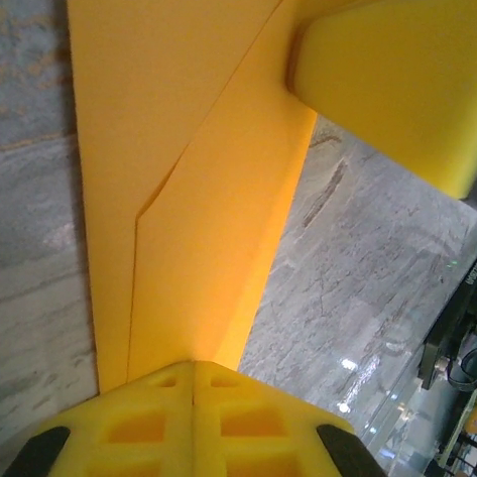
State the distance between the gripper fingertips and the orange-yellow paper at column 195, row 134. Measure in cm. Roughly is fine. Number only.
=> 6
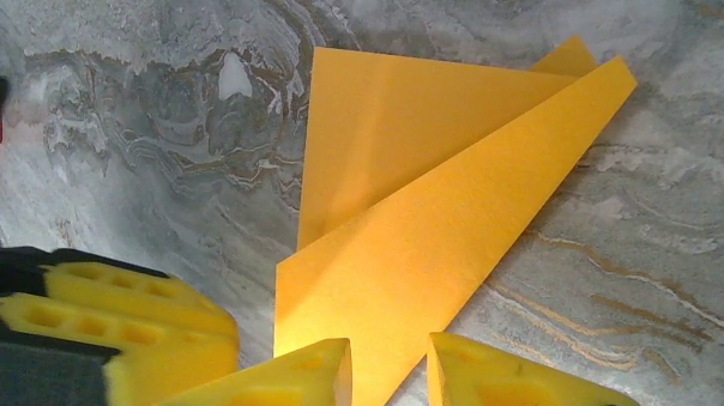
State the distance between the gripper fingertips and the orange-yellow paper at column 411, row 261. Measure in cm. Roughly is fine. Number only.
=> 3
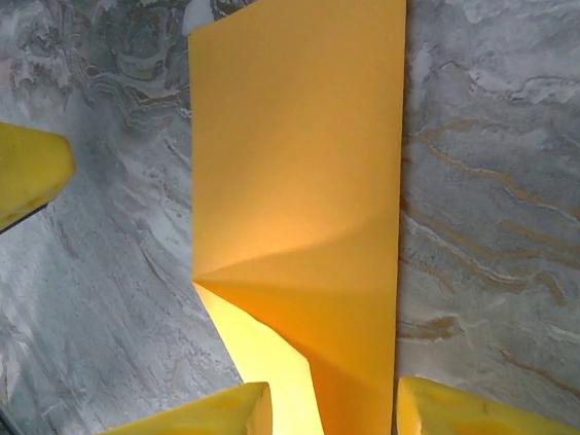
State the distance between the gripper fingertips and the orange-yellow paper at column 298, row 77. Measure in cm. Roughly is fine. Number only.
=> 10
